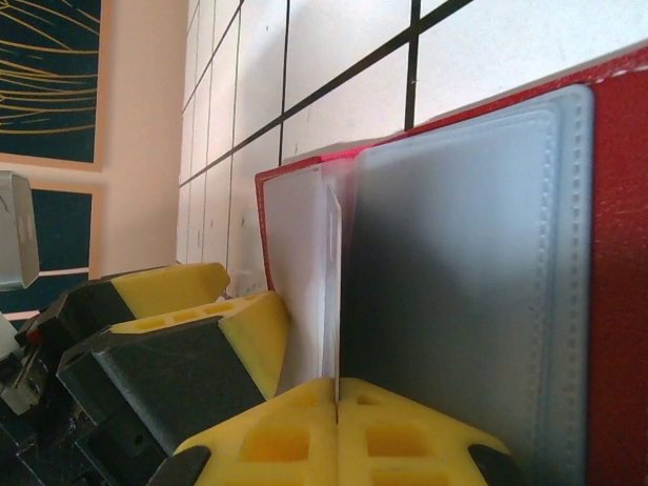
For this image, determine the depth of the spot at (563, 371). 0.065m
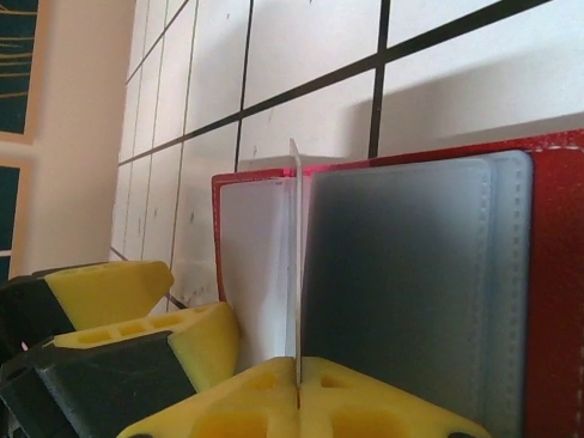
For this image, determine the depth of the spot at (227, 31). 0.238m
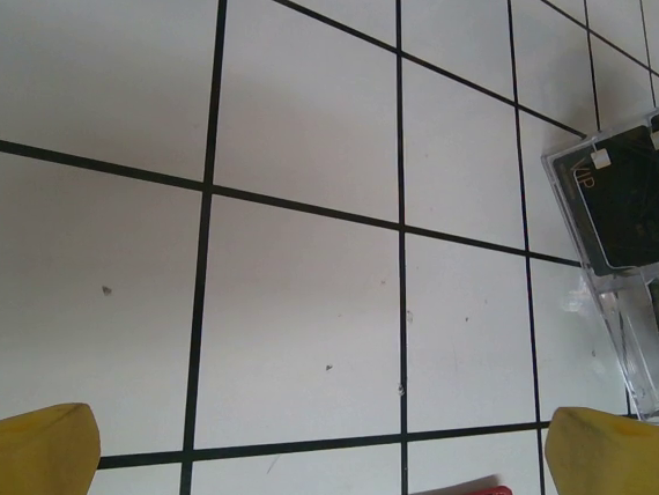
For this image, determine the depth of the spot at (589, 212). 0.304m
